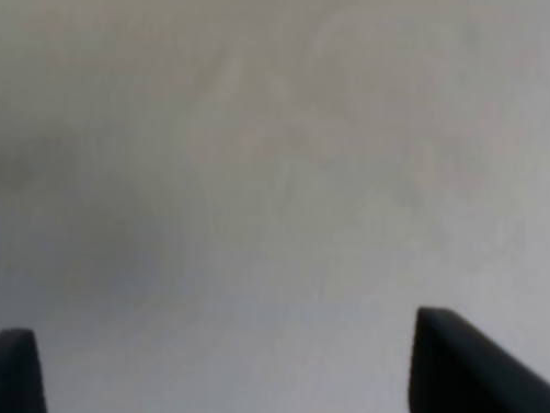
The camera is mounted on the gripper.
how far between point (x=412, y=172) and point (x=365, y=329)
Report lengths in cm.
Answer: 8.9 cm.
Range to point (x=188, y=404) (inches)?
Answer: 12.9 in.
